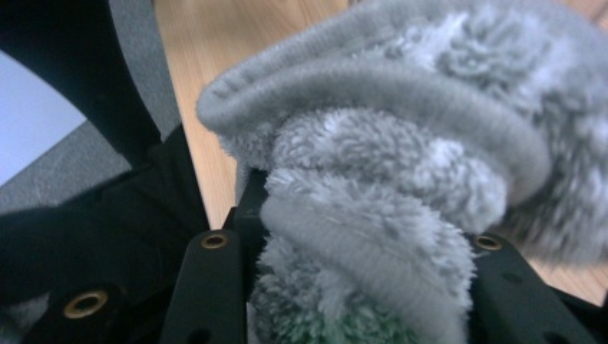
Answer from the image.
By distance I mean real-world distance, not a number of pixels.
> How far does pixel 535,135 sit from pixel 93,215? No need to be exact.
305mm
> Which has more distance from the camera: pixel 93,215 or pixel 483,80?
Pixel 93,215
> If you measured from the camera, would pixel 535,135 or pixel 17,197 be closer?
Pixel 535,135
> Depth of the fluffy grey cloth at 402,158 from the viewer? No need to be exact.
71mm
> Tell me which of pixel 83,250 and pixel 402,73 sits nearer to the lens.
Pixel 402,73
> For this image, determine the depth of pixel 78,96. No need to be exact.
323mm
